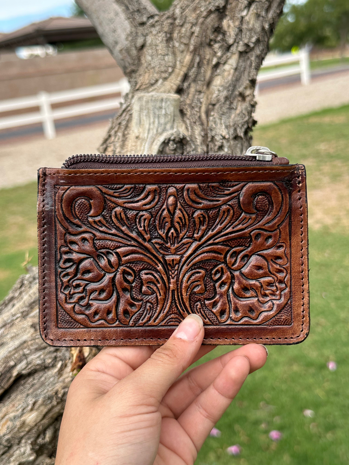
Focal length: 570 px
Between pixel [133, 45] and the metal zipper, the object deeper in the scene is pixel [133, 45].
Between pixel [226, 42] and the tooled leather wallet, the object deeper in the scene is pixel [226, 42].
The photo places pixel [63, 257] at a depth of 0.272 m.
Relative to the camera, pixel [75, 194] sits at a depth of 0.270 m.
